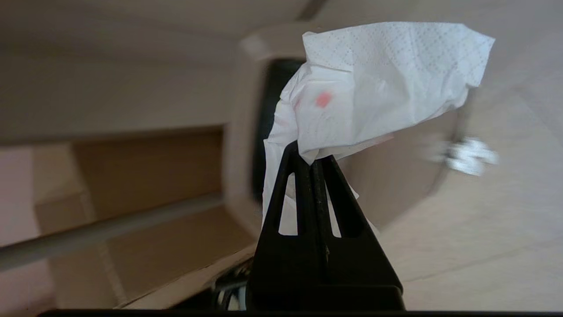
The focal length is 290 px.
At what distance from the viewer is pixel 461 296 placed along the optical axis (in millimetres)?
459

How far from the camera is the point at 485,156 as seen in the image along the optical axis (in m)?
0.418

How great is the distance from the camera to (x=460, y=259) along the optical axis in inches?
17.81

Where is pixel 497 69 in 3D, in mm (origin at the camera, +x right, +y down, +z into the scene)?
(313, -135, 409)

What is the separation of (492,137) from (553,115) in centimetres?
6.9

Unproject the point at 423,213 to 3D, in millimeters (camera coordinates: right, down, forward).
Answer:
(243, 88, 487)

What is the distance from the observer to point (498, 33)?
0.407m

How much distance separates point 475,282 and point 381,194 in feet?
0.645

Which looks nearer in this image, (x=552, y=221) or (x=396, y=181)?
(x=552, y=221)

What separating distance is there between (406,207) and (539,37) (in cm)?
30.3

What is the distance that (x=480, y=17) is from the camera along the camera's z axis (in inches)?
16.50

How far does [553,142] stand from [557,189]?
0.199 ft

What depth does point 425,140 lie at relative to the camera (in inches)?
18.80

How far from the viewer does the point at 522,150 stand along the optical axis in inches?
15.27

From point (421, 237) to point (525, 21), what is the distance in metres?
0.350

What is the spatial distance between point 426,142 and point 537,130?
14.1 centimetres

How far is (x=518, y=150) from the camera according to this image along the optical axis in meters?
0.391

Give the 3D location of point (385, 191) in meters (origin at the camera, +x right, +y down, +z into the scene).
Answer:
(0.193, 0.054, 0.532)

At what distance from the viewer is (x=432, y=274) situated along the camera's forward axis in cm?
48.6
